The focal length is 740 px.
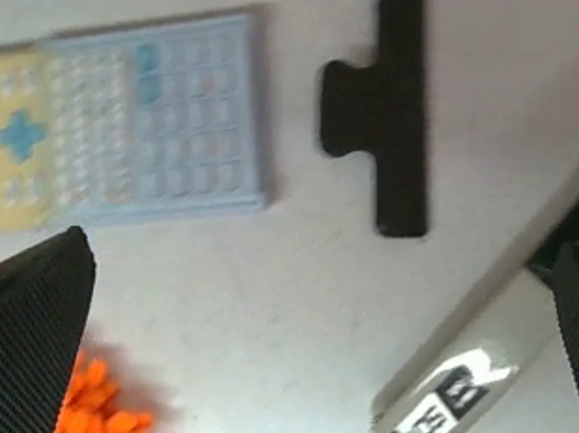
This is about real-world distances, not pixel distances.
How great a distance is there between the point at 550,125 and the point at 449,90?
0.04m

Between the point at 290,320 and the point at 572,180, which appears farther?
the point at 290,320

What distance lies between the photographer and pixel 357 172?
299 mm

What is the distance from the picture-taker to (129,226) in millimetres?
320

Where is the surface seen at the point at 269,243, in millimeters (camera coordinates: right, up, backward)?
(-8, -11, -306)

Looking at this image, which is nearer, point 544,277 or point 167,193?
point 544,277

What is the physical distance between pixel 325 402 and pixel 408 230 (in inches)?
3.00

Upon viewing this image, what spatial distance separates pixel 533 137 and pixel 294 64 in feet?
0.33

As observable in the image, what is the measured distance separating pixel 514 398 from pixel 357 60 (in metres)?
0.15

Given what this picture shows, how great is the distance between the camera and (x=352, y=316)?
0.30 m

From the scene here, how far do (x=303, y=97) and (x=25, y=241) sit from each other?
135 millimetres

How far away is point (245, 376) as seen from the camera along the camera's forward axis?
0.31m

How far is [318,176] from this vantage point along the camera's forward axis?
302 mm

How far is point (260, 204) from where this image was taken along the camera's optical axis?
11.61 inches

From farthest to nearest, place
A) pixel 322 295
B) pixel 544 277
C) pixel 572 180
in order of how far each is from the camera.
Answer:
1. pixel 322 295
2. pixel 572 180
3. pixel 544 277

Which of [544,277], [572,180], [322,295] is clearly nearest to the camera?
[544,277]

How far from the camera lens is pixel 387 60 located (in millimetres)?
290

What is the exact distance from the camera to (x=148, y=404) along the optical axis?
1.037ft

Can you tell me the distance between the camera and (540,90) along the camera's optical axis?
28.4 centimetres

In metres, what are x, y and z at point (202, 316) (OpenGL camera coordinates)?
(-0.035, -0.041, -0.312)

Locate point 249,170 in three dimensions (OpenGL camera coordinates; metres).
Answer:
(-0.016, 0.018, -0.293)

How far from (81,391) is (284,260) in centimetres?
9.7
